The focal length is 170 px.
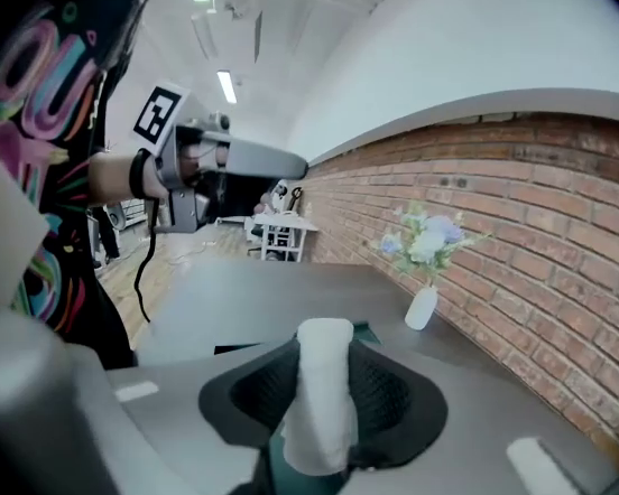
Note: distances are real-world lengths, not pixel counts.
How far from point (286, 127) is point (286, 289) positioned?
465.0 cm

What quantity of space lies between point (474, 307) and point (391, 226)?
47.4cm

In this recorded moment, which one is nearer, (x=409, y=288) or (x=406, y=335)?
(x=406, y=335)

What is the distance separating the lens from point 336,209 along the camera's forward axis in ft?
4.29

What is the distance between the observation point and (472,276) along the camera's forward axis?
358 mm

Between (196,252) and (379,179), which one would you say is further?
(196,252)

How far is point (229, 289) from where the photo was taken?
1.480 ft

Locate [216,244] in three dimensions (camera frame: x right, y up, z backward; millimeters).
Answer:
(-1732, 66, -2997)

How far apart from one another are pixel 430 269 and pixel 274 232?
1.58 metres

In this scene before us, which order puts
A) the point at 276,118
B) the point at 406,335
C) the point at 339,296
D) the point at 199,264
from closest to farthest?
the point at 406,335
the point at 339,296
the point at 199,264
the point at 276,118

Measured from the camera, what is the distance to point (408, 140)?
0.63 m

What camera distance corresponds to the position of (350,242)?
106.2 cm

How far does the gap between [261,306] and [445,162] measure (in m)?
0.75

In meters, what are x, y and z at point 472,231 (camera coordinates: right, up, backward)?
(0.478, 0.056, -0.370)

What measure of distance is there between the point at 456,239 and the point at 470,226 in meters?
0.24

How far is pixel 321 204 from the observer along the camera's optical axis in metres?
1.67

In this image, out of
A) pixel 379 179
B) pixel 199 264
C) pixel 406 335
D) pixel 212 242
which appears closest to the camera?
pixel 406 335

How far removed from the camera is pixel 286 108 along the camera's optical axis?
3296 mm

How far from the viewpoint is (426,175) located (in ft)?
1.78

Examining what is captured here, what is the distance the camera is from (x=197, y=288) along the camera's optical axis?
1.391ft

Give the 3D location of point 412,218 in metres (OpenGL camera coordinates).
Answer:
(0.245, 0.072, -0.362)

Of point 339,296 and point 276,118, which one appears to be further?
point 276,118

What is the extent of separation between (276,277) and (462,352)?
59.3cm
